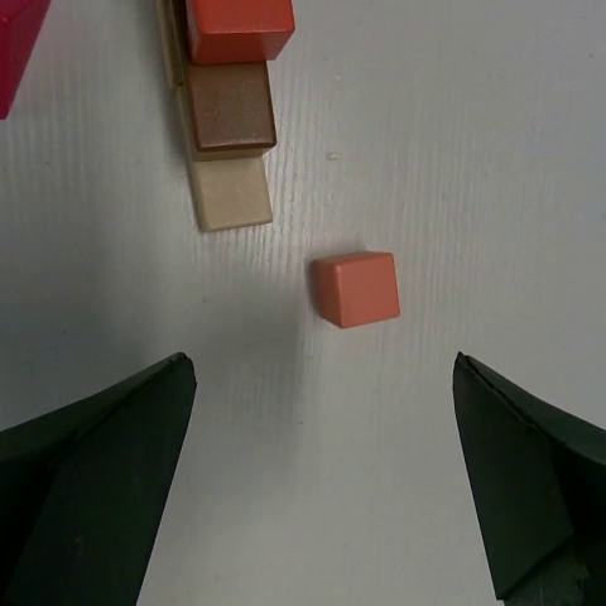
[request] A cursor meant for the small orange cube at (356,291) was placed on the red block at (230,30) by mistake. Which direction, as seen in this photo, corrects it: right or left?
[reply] right
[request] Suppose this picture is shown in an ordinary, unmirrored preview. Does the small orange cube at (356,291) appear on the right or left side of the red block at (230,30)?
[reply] right
